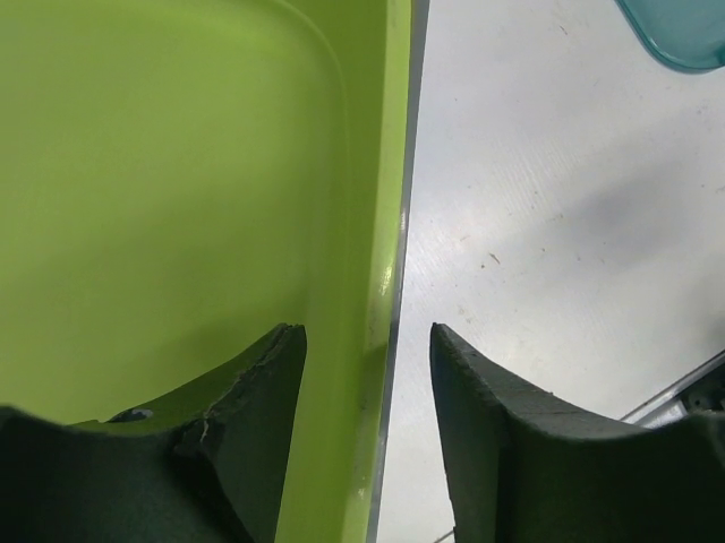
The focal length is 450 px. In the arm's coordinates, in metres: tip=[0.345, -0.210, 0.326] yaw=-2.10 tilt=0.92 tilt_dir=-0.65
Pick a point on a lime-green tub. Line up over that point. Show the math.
Lime-green tub: pixel (171, 171)
Spot straight below the gripper: (359, 327)
Gap right in the picture ~ -0.083 m
Gap up in the picture ~ 0.070 m
Picture right, in the arm's axes = (cos(yaw), sin(yaw)) = (cos(-2.10), sin(-2.10)) = (-0.505, -0.863)
Picture up, in the arm's axes = (-sin(yaw), cos(yaw)) = (0.863, -0.505)
Move = gap right * picture right + gap up * picture up = -0.083 * (-0.505, -0.863) + 0.070 * (0.863, -0.505) = (0.102, 0.036) m
Goal = tip + move = (0.345, -0.210) + (0.102, 0.036) = (0.447, -0.174) m
Length of the move = sqrt(0.102**2 + 0.036**2) = 0.108 m
Lined up to begin with (within 0.02 m)? 0.108 >= 0.02, so no
